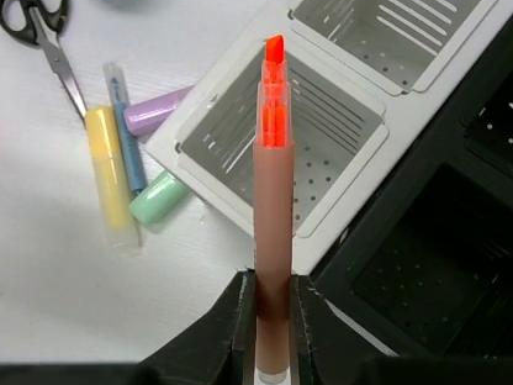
- What would a ruler say the orange highlighter at pixel (274, 147) is, lengthwise in inches? No need to be exact. Number only.
= 4
- For the scissors at pixel (31, 33) and the white organizer at pixel (387, 14), whose distance to the camera is larger?
= scissors
